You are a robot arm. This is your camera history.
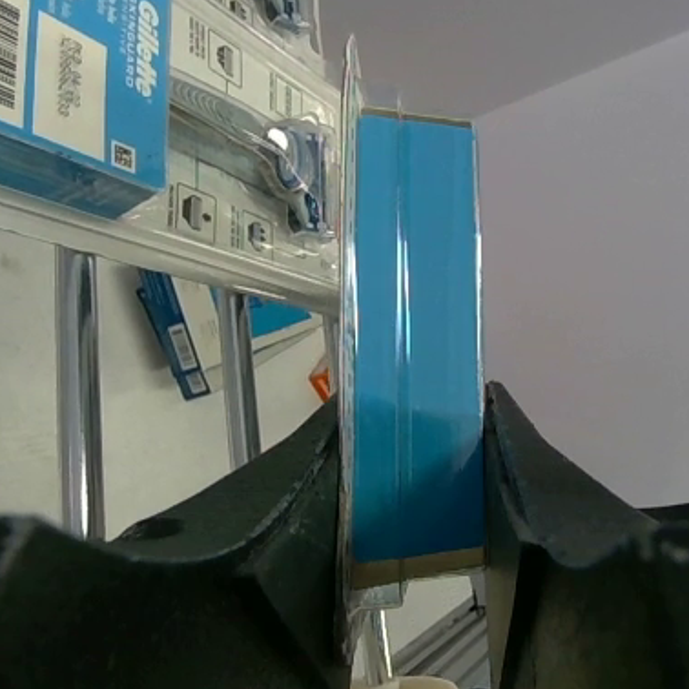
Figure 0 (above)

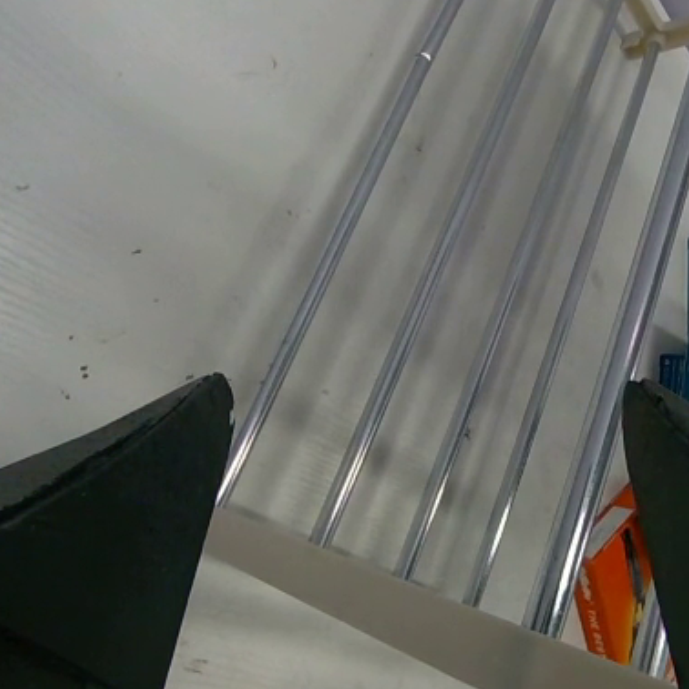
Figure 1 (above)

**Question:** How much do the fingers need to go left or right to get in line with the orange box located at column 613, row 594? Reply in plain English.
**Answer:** That's 11.5 cm to the right.

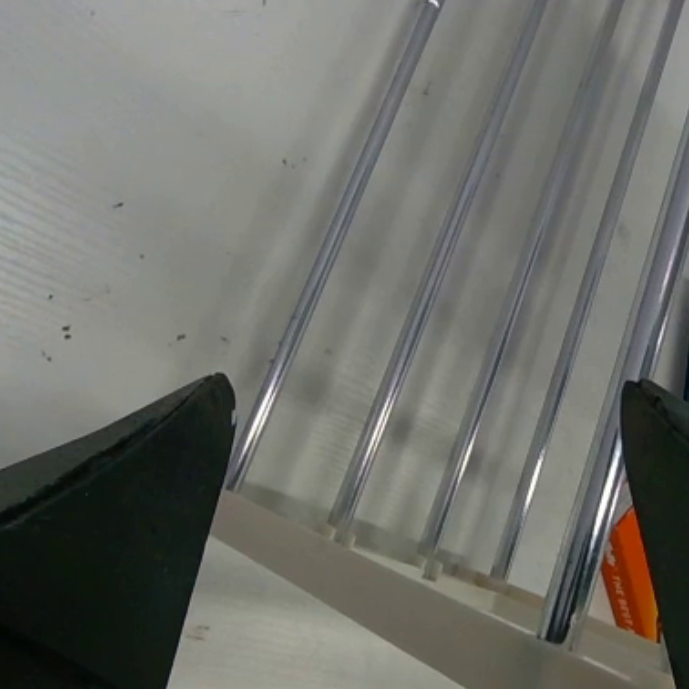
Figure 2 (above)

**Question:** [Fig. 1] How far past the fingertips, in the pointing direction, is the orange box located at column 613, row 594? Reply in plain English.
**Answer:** 8.1 cm along the approach axis.

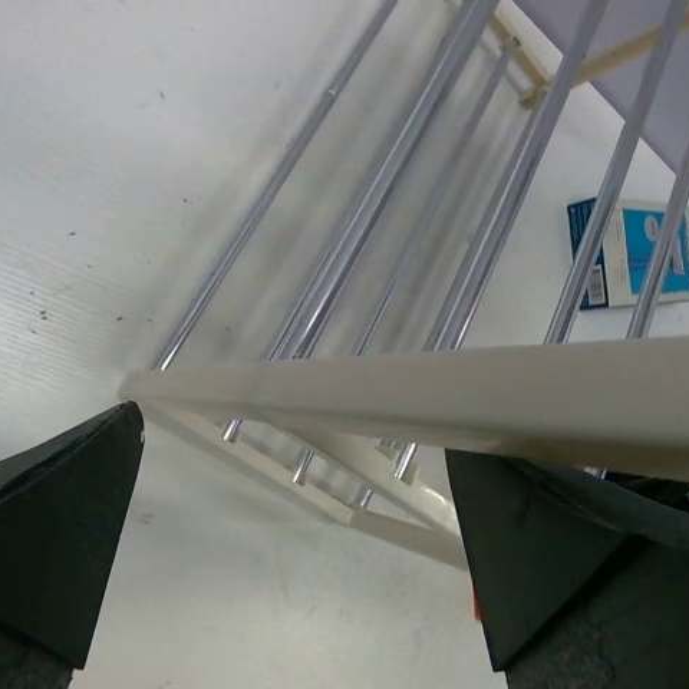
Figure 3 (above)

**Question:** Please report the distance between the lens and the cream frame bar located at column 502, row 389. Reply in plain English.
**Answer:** Somewhere near 9.6 cm.

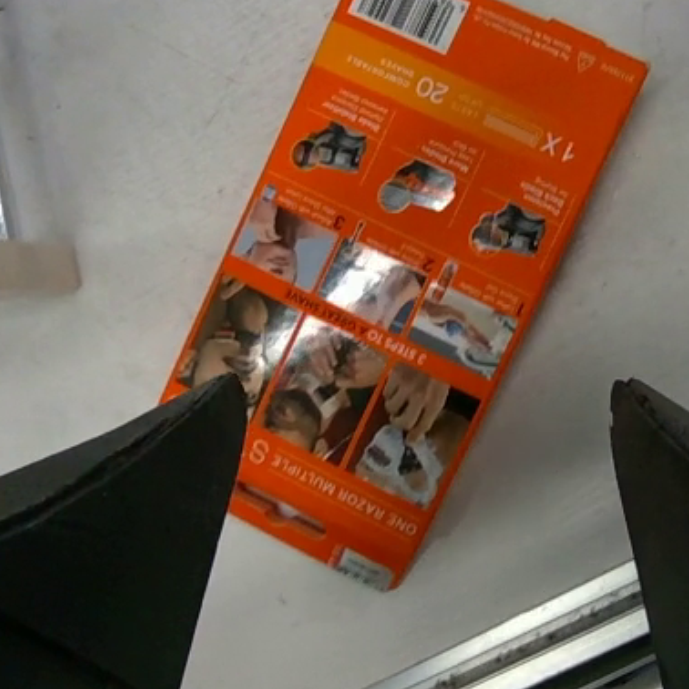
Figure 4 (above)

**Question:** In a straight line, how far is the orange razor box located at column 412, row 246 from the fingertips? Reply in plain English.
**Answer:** 8.4 cm from the fingertips.

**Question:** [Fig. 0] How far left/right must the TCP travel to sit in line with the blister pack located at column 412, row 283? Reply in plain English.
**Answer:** Probably 0.2 cm to the left.

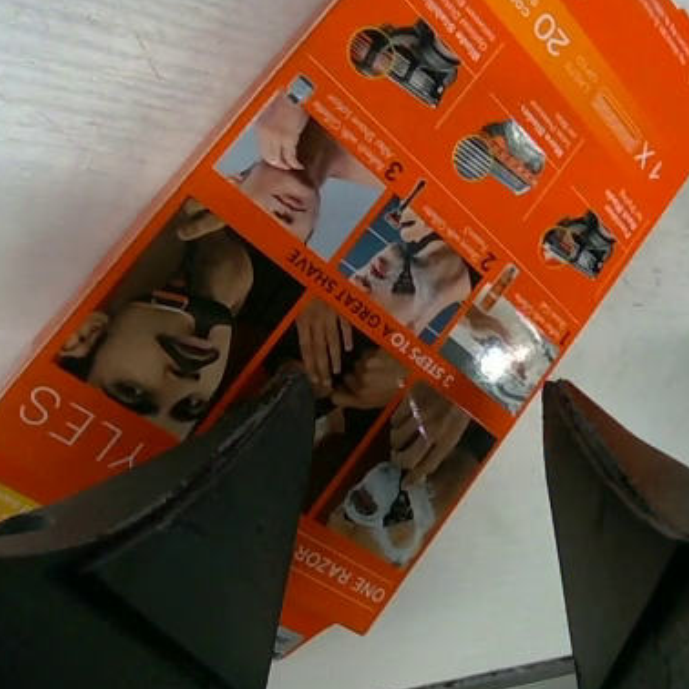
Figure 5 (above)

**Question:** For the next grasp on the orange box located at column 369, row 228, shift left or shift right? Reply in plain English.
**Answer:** Left, judging by the image.

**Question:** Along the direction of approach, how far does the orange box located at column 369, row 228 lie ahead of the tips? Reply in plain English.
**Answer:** 2.8 cm.

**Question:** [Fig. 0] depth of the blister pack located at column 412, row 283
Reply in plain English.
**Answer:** The blister pack located at column 412, row 283 sits about 12.2 cm away.

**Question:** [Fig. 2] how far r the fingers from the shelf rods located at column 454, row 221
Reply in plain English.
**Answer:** 25.0 cm away.

